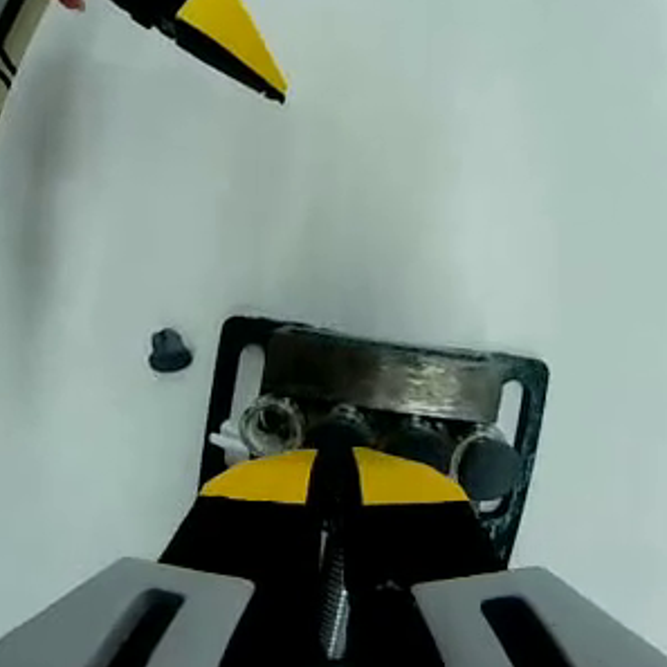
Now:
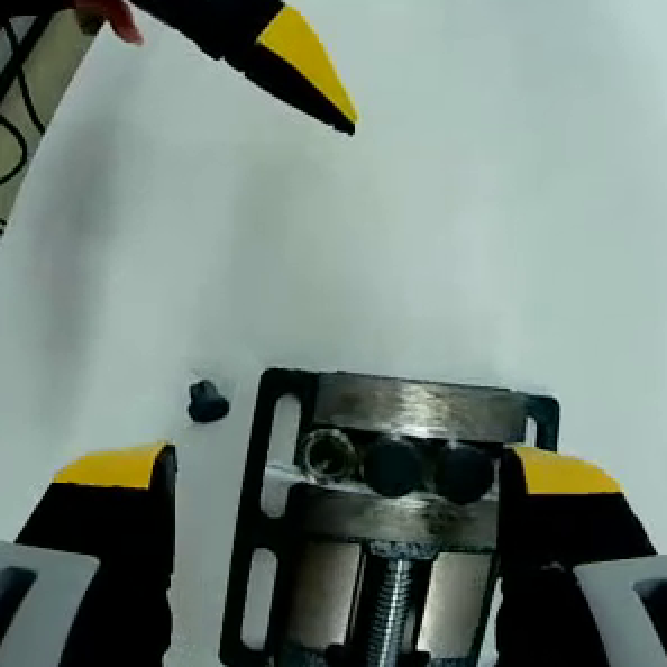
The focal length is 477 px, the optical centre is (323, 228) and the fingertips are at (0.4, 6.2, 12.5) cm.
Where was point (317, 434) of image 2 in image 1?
[264, 402]
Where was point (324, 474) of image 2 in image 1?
[270, 444]
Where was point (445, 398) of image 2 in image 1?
[407, 366]
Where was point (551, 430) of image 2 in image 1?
[536, 397]
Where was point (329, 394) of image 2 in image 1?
[279, 358]
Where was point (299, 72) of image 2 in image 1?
[221, 45]
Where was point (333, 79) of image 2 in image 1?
[260, 49]
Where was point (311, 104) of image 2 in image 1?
[239, 73]
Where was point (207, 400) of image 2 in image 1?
[169, 350]
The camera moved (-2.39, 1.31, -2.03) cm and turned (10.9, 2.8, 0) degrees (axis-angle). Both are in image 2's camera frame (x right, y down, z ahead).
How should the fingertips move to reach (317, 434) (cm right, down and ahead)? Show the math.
Same point in image 1: (264, 402)
Lens distortion: significant, but it mostly cancels in the depth
Without the rotation = (264, 402) rotated by (-10.9, -2.8, 0) degrees = (233, 516)
Shift in x = 233 − 317 = -84 px
Pixels from centre = 233 − 323 = -90 px
Depth = (focal length × move right − pixels from centre × move ahead) ÷ shift = (477 × (-2.39) − (-90) × (-2.03)) ÷ (-84) = (-1140.03 − 182.7) ÷ (-84) = -1322.73 ÷ (-84) = 15.7 cm
Right of the camera ≈ -0.2 cm
Down from the camera ≈ 7.3 cm
From the fingertips = (right, down, depth) − fingertips = (-0.2, 7.3, 15.7) − (0.4, 6.2, 12.5) = (-0.6, 1.1, 3.2) cm
Is that point where the fingertips would close? no
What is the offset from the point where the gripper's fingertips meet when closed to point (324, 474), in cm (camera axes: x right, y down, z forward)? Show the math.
Same point in image 1: (270, 444)
Lens distortion: significant, but it mostly cancels in the depth
Without the rotation = (270, 444) rotated by (-10.9, -2.8, 0) degrees = (239, 567)
Shift in y = 567 − 474 = 93 px
Pixels from centre = 567 − 228 = 339 px
Depth = (focal length × move down − pixels from centre × move ahead) ÷ shift = (477 × 1.31 − 339 × (-2.03)) ÷ 93 = (624.87 − (-688.17)) ÷ 93 = 1313.04 ÷ 93 = 14.1 cm
Right of the camera ≈ 0.0 cm
Down from the camera ≈ 8.0 cm
From the fingertips = (right, down, depth) − fingertips = (0.0, 8.0, 14.1) − (0.4, 6.2, 12.5) = (-0.4, 1.8, 1.6) cm
Is that point where the fingertips would close? no
